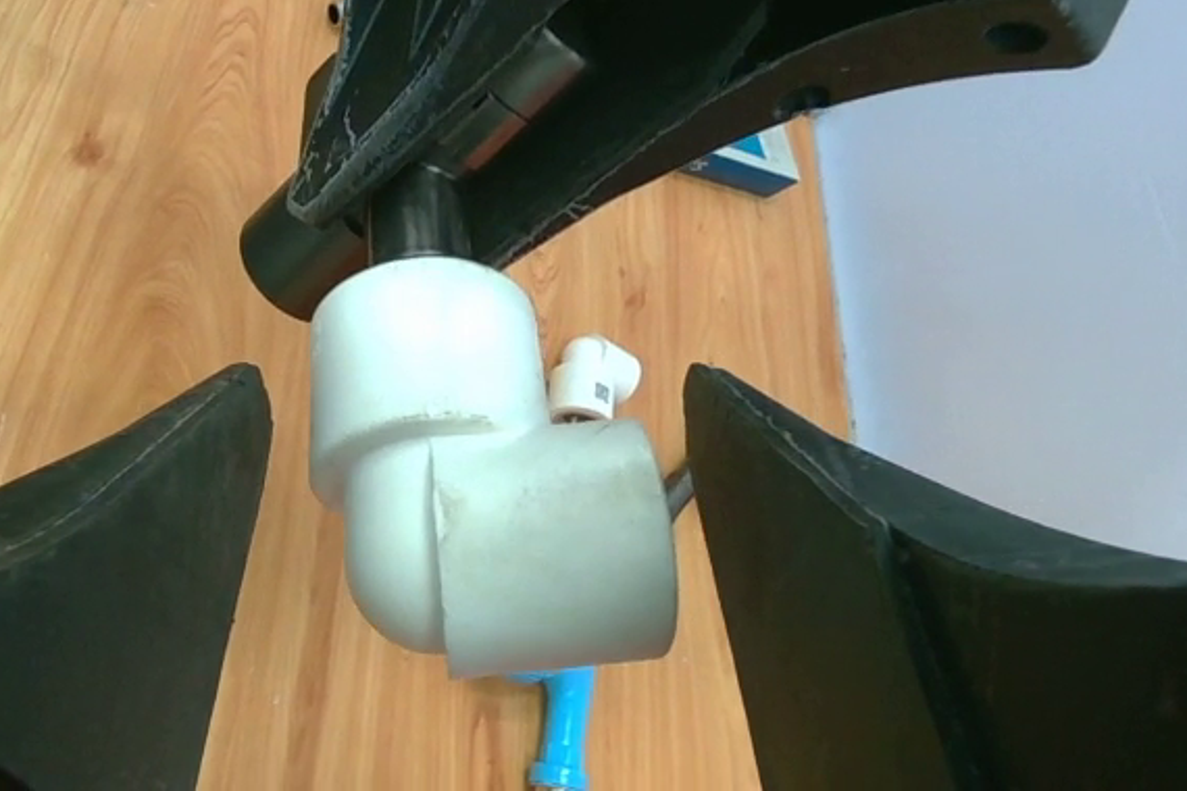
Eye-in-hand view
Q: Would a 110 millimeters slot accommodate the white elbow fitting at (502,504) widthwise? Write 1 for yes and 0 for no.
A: 1
